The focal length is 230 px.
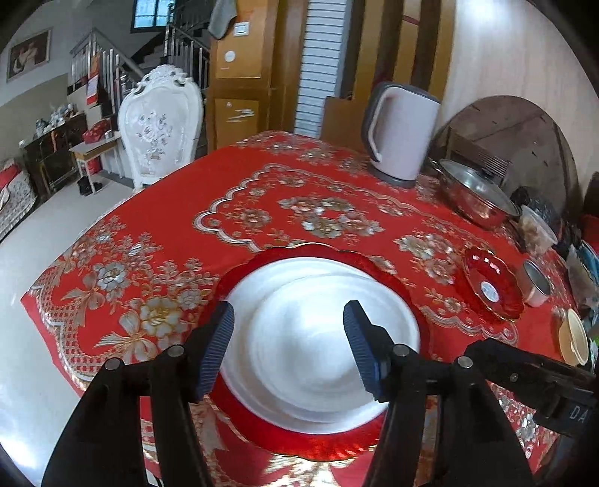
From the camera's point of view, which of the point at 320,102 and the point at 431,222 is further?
the point at 320,102

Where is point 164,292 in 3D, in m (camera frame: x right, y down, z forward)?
(-0.141, 0.053, 0.232)

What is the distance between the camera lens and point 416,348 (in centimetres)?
14.6

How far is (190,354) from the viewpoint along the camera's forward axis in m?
0.074

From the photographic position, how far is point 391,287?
205 millimetres

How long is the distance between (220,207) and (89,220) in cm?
195.2

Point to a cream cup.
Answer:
(575, 337)

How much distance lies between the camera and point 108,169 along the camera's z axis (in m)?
2.106

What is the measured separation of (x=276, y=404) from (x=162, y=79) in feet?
3.384

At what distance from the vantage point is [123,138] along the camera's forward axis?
76.9 cm

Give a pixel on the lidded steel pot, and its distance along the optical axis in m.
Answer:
(476, 199), 0.386 m

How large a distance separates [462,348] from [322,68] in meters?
1.181

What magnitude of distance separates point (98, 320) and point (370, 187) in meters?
0.536

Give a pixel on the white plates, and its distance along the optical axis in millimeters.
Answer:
(318,345), 164 millimeters

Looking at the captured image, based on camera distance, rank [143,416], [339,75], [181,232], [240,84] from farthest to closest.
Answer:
[240,84] > [339,75] > [181,232] > [143,416]

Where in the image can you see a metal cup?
(537,285)

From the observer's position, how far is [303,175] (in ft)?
1.567

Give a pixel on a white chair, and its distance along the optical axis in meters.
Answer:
(161, 124), 0.726 meters

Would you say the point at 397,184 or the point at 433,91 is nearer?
the point at 397,184

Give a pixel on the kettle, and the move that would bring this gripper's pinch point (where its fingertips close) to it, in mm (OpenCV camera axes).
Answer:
(401, 139), offset (258, -278, 312)

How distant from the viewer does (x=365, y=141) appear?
46.2 cm

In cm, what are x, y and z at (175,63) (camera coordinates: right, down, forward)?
(-169.1, -273.2, 234.1)

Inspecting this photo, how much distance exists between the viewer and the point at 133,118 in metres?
0.720
